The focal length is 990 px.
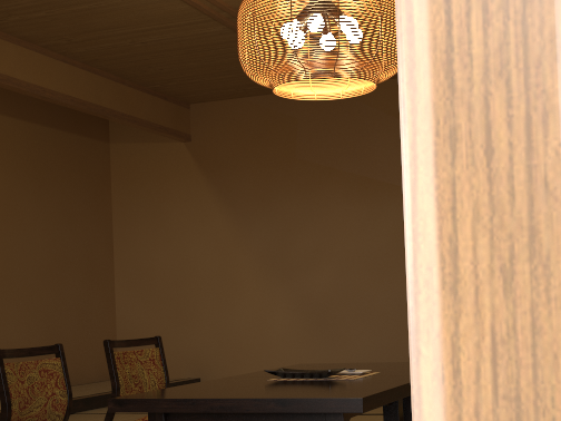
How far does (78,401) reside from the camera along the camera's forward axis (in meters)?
6.85

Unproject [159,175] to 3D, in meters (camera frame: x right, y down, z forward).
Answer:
(-1.07, -0.31, 8.87)

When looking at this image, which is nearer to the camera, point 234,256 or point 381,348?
point 381,348

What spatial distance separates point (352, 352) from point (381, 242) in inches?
36.9

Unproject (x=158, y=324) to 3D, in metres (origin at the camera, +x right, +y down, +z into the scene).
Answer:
(-1.09, 1.02, 8.77)

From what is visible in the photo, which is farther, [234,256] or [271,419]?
[234,256]

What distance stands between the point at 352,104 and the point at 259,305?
6.11ft

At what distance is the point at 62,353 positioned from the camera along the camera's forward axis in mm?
4565

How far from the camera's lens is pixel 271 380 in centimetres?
425

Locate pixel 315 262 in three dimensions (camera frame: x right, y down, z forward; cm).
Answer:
(29, 43, 825)

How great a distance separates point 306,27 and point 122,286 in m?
4.74

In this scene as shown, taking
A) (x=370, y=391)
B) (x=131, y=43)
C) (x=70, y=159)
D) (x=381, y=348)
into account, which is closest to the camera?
(x=370, y=391)

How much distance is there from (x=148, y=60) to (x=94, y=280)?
90.1 inches

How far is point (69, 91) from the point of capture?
279 inches

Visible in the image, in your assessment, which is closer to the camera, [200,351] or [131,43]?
[131,43]

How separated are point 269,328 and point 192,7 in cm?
322

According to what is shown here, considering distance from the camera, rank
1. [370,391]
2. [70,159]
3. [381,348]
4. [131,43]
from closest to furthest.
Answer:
[370,391] → [131,43] → [381,348] → [70,159]

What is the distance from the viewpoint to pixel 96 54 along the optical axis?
7.05 meters

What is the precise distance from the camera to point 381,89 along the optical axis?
8.15 meters

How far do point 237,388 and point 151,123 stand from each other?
4.56 meters

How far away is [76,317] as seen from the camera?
27.4ft

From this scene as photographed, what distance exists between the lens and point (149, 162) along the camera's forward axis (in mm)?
8930

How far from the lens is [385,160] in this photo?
8.09 meters
